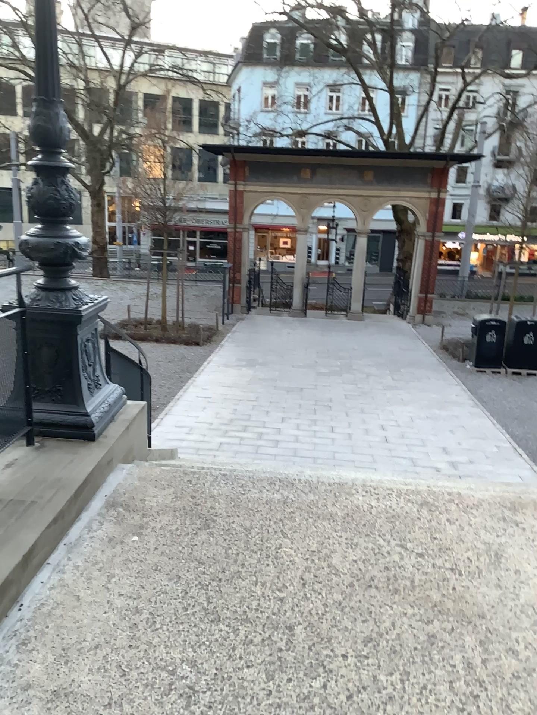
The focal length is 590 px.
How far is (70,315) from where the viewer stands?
3.38 meters

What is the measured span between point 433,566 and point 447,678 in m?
0.65

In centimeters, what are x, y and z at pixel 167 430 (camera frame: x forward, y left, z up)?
(489, 82, -67)

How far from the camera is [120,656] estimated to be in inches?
81.2

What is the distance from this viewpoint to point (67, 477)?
2967 mm

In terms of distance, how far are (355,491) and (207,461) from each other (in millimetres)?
1277

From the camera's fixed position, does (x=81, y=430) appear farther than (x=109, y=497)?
Yes

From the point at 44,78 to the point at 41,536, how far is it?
7.90 feet

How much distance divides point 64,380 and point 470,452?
294cm

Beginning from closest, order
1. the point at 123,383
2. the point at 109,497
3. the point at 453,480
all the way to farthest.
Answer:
the point at 109,497 < the point at 453,480 < the point at 123,383

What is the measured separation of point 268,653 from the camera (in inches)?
83.0

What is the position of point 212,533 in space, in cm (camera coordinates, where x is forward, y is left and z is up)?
(286, 26, -89)

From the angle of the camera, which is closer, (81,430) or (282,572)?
(282,572)

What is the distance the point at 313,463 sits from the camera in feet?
13.9

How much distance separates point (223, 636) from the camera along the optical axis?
2178 millimetres

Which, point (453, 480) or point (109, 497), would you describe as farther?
point (453, 480)

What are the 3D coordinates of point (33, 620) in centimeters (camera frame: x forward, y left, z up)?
(222, 88, -101)

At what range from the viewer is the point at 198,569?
2568 mm

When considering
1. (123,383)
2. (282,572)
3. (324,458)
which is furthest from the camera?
(123,383)

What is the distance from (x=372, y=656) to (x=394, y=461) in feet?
7.00

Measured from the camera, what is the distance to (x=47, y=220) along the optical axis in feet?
11.0

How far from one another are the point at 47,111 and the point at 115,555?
2.39 meters

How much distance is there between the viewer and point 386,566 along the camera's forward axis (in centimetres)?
264
